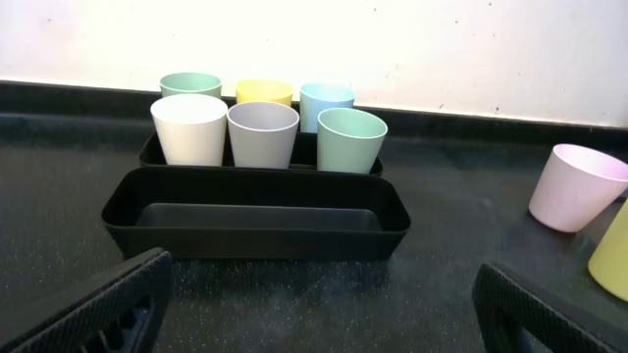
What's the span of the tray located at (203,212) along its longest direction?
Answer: 26 cm
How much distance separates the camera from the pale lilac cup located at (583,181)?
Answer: 33 cm
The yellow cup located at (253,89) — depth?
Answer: 41 cm
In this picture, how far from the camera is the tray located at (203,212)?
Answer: 33 cm
